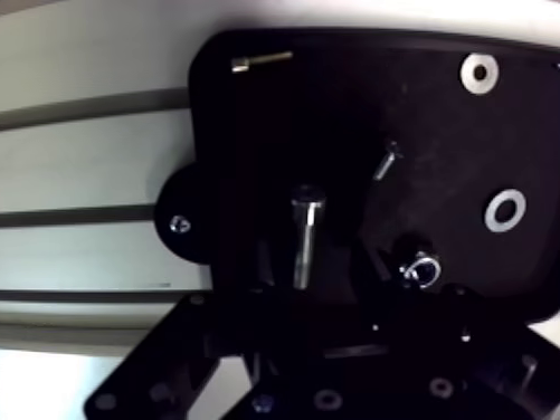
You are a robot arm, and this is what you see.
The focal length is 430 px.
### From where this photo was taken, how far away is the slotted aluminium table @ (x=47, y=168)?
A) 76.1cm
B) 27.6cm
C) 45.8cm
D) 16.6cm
D

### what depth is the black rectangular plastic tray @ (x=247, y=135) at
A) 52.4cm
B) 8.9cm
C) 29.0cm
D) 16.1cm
D

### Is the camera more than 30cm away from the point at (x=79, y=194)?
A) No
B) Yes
A

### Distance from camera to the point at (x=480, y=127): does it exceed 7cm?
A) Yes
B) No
A

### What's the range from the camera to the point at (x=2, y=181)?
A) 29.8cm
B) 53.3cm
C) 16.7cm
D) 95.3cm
C

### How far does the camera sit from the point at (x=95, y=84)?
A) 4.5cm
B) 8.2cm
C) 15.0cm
C

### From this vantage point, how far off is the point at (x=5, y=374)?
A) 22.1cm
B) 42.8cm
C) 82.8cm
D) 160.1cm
A

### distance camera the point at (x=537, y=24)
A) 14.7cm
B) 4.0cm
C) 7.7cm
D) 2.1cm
A

